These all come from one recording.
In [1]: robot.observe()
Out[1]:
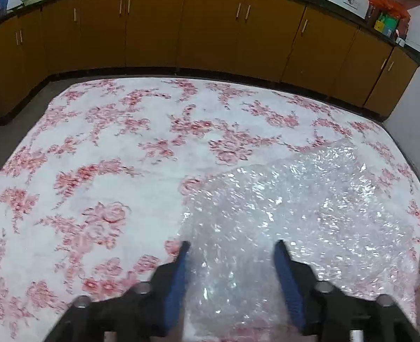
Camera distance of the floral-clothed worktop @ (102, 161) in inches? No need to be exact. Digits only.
7
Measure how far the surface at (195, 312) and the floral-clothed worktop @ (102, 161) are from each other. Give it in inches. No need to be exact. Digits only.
5
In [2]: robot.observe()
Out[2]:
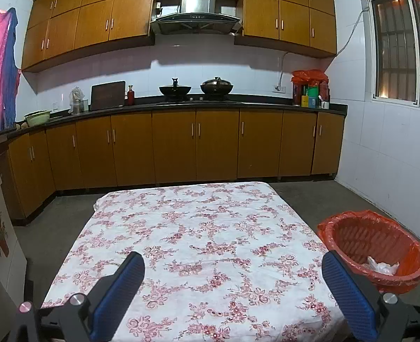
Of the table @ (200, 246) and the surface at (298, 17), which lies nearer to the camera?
table @ (200, 246)
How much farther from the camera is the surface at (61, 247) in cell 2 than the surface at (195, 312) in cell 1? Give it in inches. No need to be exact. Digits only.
40
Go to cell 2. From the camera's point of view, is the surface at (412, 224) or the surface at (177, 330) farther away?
surface at (412, 224)
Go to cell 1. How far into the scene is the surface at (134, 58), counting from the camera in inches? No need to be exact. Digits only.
52
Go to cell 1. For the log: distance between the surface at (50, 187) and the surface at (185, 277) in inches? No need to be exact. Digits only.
5
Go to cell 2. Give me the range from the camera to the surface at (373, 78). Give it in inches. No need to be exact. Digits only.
60
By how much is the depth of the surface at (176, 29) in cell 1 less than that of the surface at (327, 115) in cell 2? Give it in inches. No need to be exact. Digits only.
29
